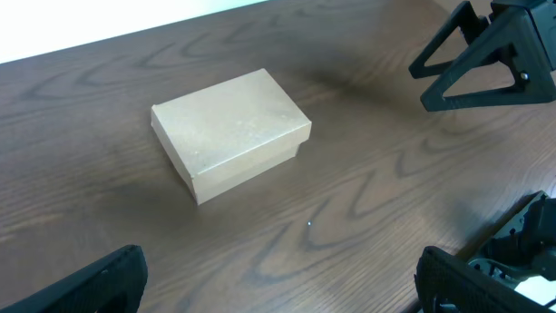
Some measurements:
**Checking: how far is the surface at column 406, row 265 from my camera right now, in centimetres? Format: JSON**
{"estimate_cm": 47}

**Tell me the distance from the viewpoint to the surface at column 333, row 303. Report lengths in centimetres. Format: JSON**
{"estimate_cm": 42}

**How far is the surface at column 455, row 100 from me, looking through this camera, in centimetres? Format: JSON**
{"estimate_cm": 22}

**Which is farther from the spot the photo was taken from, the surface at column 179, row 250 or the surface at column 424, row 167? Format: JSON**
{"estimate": "surface at column 424, row 167"}

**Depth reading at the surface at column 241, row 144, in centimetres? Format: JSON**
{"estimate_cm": 41}

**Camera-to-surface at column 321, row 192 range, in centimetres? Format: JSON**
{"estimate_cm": 51}

